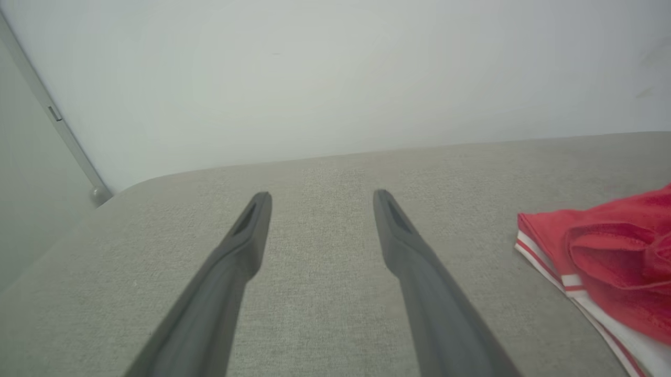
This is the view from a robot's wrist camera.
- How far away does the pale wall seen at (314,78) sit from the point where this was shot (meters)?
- 0.554 meters
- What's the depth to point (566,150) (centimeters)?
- 38.3 centimeters
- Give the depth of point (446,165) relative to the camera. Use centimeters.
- 37.5 centimeters
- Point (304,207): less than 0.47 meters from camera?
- yep
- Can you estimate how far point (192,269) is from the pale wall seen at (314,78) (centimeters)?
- 44.6 centimeters
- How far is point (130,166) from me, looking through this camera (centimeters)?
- 68.3 centimeters
